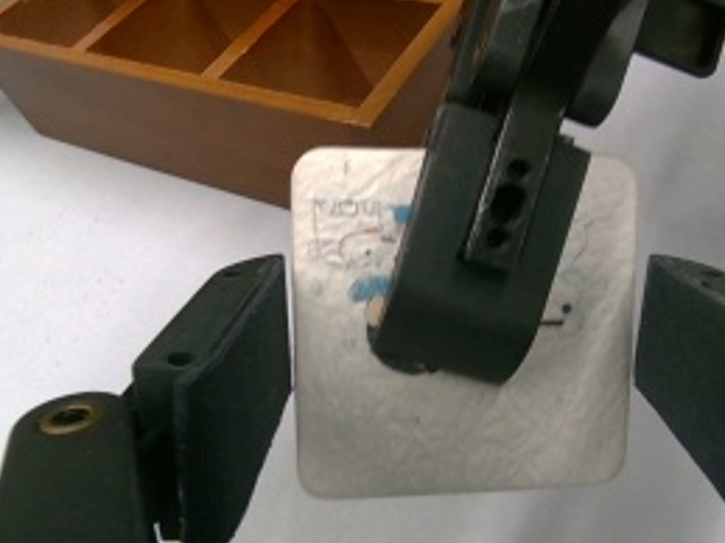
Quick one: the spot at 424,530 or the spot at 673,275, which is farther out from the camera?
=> spot at 424,530
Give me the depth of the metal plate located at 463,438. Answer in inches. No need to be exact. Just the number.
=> 4
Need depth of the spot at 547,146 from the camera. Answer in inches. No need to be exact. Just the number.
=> 3
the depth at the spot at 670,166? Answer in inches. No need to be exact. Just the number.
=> 8
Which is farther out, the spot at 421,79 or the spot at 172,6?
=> spot at 172,6
